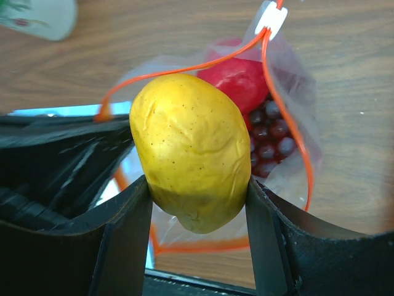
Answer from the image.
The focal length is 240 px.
Lateral shift needed to align the end effector with the yellow lemon at (191,148)?
0.3 centimetres to the left
